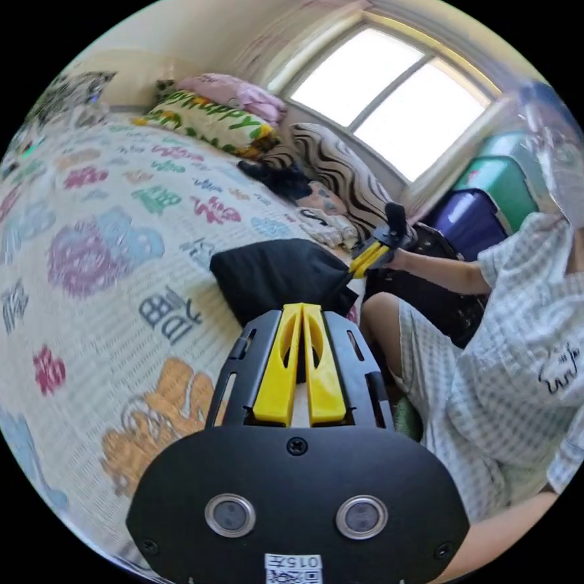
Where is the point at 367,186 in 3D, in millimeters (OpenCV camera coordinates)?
(390, -560, 842)

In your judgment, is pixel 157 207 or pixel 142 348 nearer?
pixel 142 348

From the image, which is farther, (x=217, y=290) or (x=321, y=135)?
(x=321, y=135)

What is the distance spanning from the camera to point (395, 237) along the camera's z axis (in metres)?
0.393

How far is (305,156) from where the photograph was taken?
101.4 centimetres

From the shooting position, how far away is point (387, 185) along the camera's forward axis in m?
1.196

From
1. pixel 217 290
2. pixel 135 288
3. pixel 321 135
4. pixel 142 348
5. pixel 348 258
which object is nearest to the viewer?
pixel 142 348

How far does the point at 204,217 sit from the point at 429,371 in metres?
0.652

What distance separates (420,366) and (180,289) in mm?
546

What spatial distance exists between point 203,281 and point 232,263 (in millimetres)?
58

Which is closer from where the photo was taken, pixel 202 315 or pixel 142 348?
pixel 142 348

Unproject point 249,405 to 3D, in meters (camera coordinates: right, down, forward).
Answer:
(-0.017, 0.043, 0.062)

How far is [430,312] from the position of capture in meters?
0.867

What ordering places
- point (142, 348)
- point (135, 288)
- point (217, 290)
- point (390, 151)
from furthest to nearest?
1. point (390, 151)
2. point (217, 290)
3. point (135, 288)
4. point (142, 348)

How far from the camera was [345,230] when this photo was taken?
78.0 cm

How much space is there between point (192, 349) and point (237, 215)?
0.370 m

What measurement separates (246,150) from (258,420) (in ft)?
4.459

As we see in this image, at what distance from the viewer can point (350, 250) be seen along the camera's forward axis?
2.737 feet

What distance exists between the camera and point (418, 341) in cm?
43.3

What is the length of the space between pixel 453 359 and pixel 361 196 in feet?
2.717

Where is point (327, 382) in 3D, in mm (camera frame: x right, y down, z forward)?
(14, 37, 70)

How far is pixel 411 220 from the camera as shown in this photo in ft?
3.504

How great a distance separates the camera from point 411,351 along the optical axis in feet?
1.395
